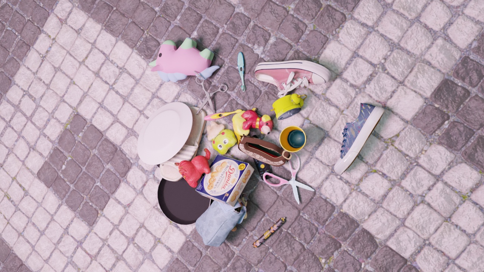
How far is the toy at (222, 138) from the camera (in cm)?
117.6
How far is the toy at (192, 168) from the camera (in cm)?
112.9
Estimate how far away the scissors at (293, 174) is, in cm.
111.9
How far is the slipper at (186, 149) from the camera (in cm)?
118.6
